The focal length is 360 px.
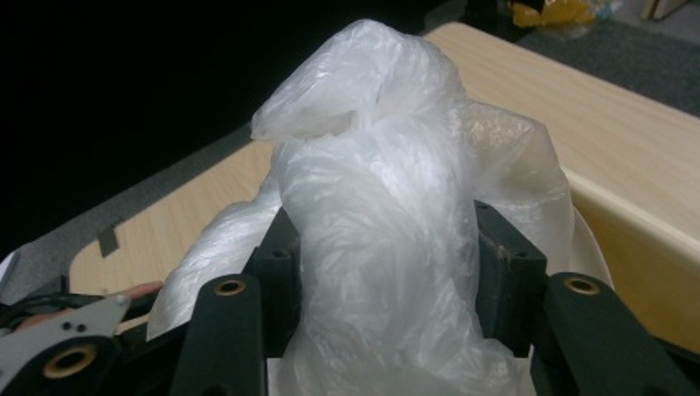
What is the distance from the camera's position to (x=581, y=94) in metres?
0.372

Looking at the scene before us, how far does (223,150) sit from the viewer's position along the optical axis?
4.275 ft

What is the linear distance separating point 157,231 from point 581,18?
65.94 inches

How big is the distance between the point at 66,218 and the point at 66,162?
23.5 centimetres

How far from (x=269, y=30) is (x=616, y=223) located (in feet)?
3.911

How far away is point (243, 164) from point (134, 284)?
7.09 inches

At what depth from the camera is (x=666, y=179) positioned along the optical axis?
29.6 cm

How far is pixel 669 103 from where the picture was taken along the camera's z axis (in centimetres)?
107.9

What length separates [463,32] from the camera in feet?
1.610

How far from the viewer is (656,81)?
113.8cm

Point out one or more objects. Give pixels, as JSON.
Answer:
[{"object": "bag", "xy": [380, 190]}]

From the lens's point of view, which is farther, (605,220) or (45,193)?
(45,193)

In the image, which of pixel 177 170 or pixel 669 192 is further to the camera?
pixel 177 170

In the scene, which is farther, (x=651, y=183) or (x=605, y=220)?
(x=651, y=183)

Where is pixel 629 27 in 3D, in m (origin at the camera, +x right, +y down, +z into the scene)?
(1.039, -0.633, 1.320)

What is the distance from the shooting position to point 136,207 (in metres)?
1.302

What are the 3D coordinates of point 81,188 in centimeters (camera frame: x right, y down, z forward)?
(-86.7, -2.9, 115.3)

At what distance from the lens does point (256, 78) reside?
1.224 metres
